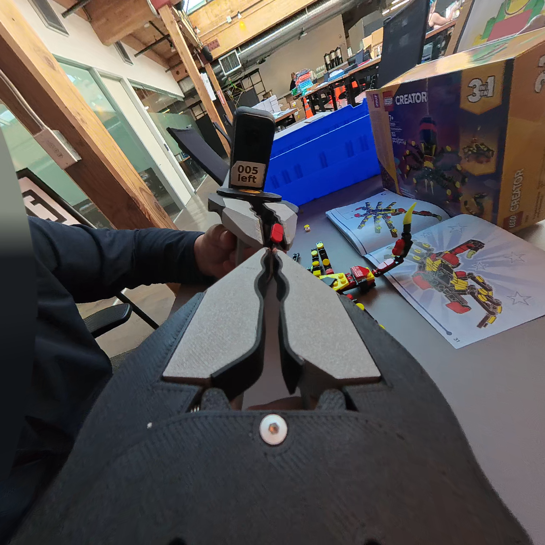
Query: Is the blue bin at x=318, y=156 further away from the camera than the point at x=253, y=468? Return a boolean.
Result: true
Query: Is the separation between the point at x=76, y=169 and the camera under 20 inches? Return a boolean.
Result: false
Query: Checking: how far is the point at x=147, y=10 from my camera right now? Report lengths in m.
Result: Looks like 3.716 meters.
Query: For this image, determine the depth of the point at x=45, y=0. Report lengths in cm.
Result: The point at x=45, y=0 sits about 296.3 centimeters away.
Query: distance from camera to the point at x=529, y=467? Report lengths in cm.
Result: 10.9 centimeters from the camera.
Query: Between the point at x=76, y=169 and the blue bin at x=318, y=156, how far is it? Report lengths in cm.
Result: approx 101.9 centimeters
